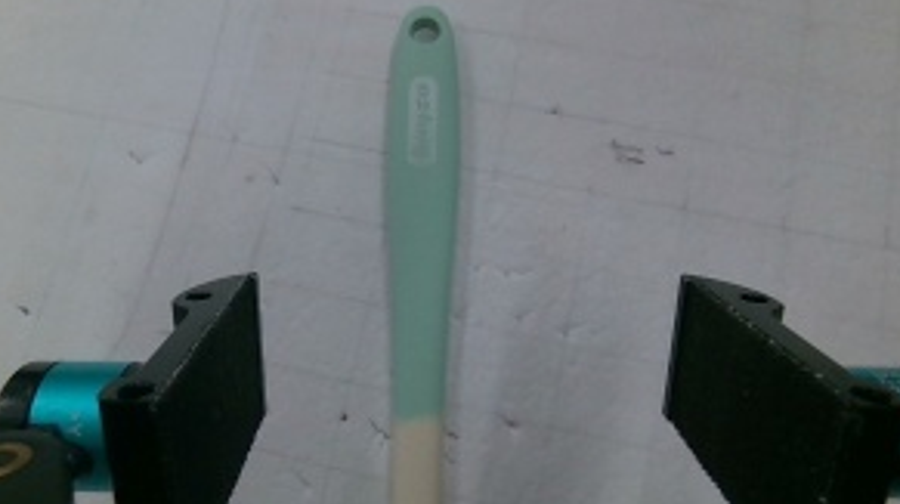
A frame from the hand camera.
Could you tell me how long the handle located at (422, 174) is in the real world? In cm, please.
10.7 cm

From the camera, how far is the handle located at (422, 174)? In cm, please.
16.8 cm

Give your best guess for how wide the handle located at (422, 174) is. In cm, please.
1.7 cm

